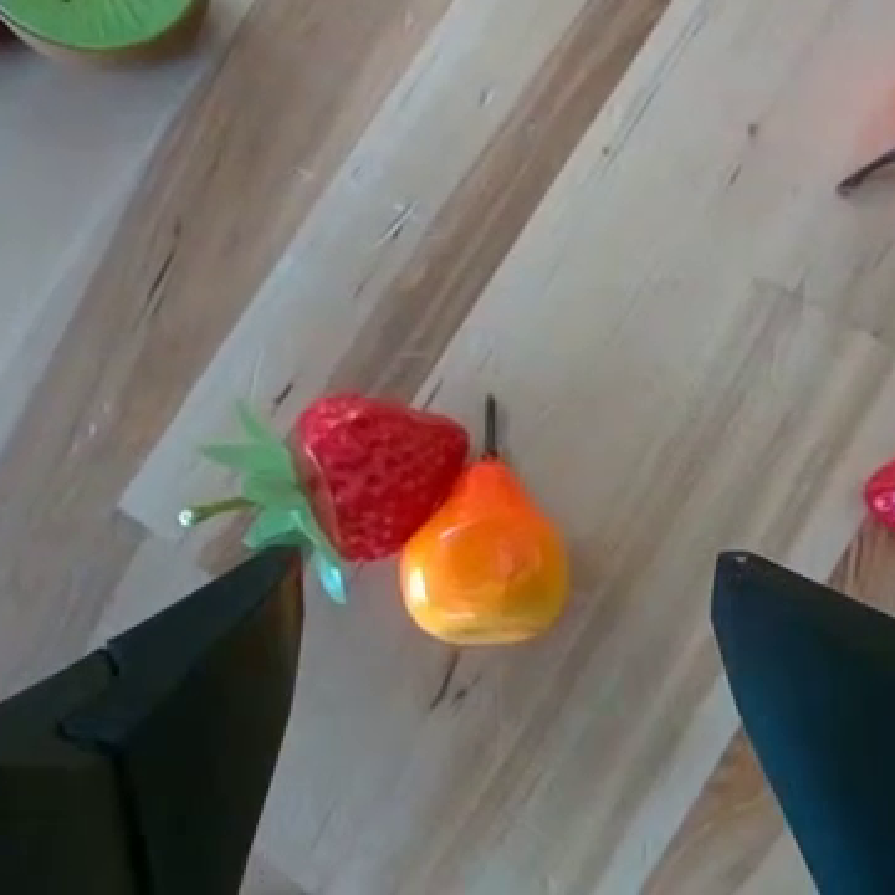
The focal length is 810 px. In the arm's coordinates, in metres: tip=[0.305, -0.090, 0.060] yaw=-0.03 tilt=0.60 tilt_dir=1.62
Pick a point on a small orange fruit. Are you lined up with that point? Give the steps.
Small orange fruit: at (483, 570)
Where the gripper would land if lowered straight down: (500, 605)
Offset right in the image ~ -0.003 m
Offset up in the image ~ 0.005 m
Image right, in the arm's axes = (cos(yaw), sin(yaw)) = (cos(-0.03), sin(-0.03)) = (1.000, -0.030)
Image up, in the arm's axes = (-sin(yaw), cos(yaw)) = (0.030, 1.000)
Move = offset right * image right + offset up * image up = -0.003 * (1.000, -0.030) + 0.005 * (0.030, 1.000) = (-0.003, 0.005) m
Target = tip + move = (0.305, -0.090) + (-0.003, 0.005) = (0.302, -0.085) m
Distance to move = sqrt((-0.003)**2 + 0.005**2) = 0.006 m
Lined up (within 0.02 m)? 0.006 < 0.02, so yes
